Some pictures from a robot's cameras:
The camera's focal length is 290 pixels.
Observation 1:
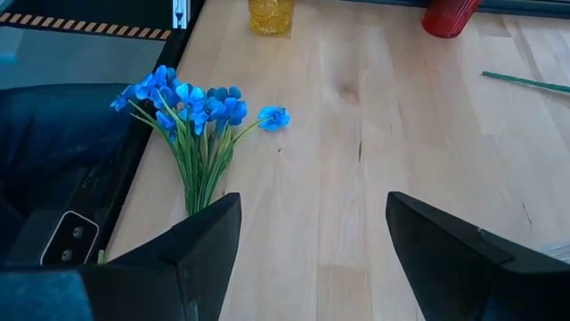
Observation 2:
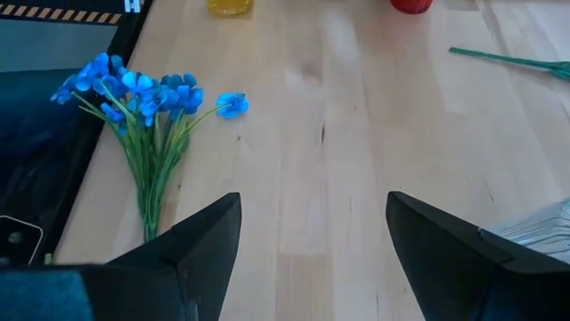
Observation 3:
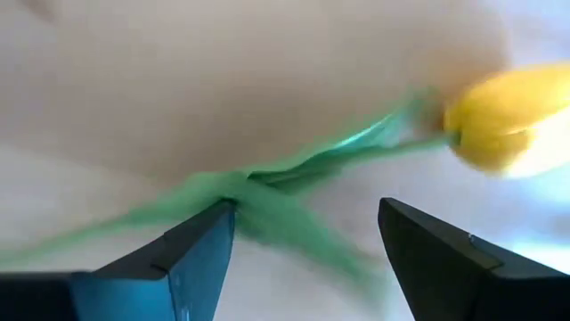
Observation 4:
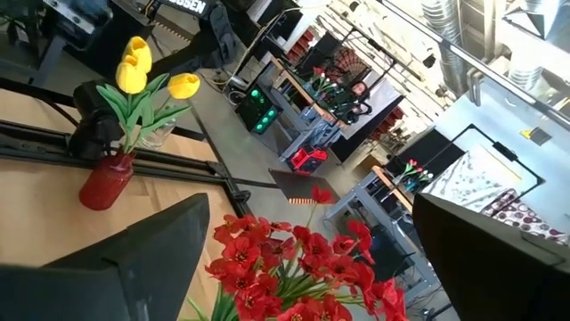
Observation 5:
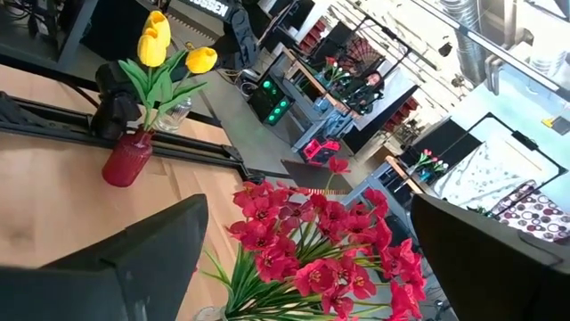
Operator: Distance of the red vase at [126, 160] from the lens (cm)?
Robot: 51.5 cm
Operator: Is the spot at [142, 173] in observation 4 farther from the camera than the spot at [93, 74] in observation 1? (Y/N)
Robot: N
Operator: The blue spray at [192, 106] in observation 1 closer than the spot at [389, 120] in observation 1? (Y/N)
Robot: Y
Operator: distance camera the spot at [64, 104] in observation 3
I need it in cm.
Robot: 10.5 cm
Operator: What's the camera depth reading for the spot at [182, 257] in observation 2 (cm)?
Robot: 6.2 cm
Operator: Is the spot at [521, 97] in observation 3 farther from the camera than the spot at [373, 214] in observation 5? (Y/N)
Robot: N
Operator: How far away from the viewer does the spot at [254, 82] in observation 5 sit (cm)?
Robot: 411.2 cm
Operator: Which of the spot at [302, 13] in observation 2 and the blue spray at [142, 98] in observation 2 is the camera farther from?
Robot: the spot at [302, 13] in observation 2
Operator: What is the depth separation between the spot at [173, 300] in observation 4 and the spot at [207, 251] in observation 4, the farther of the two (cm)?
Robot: 55.1 cm
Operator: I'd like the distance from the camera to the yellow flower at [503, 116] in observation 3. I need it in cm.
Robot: 10.9 cm
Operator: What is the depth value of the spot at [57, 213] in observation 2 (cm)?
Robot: 25.1 cm
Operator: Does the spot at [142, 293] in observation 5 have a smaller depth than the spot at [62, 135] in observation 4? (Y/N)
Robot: Y
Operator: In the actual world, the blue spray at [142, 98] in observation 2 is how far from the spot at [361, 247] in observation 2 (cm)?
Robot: 24.4 cm
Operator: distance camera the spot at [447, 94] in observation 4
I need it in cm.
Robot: 415.5 cm
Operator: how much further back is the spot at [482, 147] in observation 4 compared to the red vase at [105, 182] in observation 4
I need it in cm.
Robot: 294.6 cm
